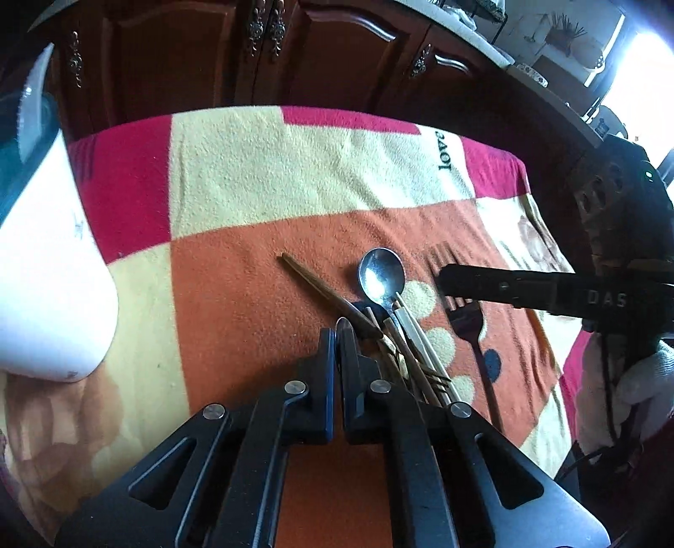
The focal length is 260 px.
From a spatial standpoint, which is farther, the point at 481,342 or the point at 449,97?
the point at 449,97

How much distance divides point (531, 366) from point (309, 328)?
0.750 feet

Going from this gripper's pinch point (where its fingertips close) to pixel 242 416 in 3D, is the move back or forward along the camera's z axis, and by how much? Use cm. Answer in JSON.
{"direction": "back", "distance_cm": 6.1}

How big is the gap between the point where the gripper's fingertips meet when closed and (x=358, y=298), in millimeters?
56

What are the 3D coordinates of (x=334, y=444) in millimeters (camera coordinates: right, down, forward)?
(1, 96, 126)

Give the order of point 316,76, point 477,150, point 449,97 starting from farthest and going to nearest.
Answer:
point 449,97
point 316,76
point 477,150

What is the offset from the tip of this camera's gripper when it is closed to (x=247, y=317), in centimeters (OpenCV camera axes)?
(-5.2, -1.0, 2.0)

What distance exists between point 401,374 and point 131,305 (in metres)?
0.18

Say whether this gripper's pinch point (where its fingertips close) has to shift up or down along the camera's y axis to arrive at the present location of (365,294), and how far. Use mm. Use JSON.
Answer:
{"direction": "up", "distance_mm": 22}

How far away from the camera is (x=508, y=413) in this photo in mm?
163

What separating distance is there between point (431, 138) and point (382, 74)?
0.46 metres

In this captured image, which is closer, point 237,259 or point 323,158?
point 237,259

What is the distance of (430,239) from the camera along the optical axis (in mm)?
236

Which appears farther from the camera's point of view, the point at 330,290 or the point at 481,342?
the point at 481,342

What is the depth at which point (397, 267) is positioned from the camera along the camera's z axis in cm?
19.3

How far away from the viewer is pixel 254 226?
0.589ft

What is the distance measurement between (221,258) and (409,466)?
158mm

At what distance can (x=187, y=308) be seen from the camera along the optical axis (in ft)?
0.46

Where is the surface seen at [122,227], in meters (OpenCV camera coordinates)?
(-0.149, -0.034, 0.137)

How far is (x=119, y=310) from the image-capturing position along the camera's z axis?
12.3cm

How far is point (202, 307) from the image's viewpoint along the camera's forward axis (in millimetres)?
144

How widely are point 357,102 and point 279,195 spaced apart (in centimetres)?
58.8

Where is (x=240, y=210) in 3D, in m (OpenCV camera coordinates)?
(-0.068, -0.048, 0.177)

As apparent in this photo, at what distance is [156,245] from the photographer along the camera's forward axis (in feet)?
0.49

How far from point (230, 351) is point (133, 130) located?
18.3 centimetres

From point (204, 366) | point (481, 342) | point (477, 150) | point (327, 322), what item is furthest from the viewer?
point (477, 150)

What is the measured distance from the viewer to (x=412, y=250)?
0.22 m
